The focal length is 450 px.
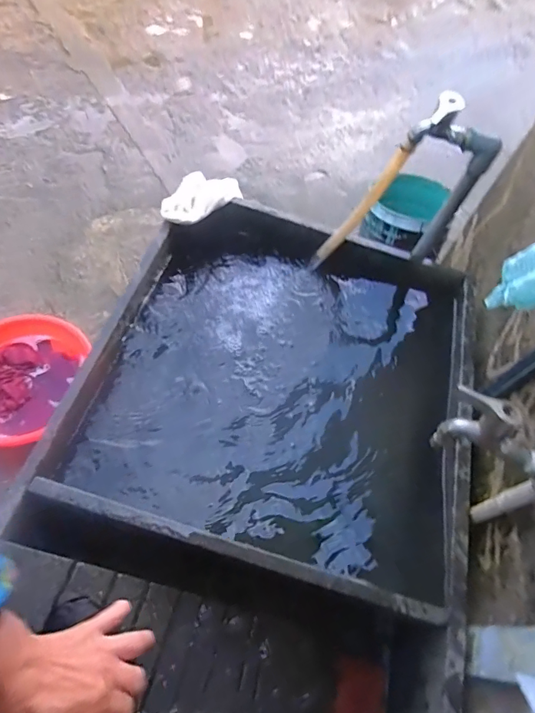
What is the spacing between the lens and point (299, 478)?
61.5 cm

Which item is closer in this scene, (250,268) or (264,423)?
(264,423)

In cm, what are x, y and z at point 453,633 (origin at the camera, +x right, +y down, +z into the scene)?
(21.1, 31.5, 51.3)

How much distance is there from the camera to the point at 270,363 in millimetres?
701

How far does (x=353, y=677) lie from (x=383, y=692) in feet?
0.139

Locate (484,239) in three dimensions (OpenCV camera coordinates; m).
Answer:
(0.425, -0.229, 0.882)

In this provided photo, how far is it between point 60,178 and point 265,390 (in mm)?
1431

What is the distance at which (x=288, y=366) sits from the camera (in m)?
0.702

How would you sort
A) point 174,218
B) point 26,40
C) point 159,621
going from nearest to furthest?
1. point 159,621
2. point 174,218
3. point 26,40

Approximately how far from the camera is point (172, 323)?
0.715 meters

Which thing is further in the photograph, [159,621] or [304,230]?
[304,230]

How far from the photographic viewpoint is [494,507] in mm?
543

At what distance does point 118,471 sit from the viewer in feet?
1.916

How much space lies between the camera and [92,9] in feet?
7.168

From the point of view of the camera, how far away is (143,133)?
5.889 ft

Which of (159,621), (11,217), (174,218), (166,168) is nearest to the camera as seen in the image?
(159,621)

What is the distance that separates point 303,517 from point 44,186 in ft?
5.071

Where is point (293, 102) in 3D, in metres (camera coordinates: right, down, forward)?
(0.110, -1.093, 1.940)

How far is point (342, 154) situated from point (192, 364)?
1.505 m

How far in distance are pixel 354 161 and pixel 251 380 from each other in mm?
1482

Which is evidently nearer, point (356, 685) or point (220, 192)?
point (356, 685)

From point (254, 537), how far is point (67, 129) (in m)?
1.788

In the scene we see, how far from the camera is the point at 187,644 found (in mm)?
526
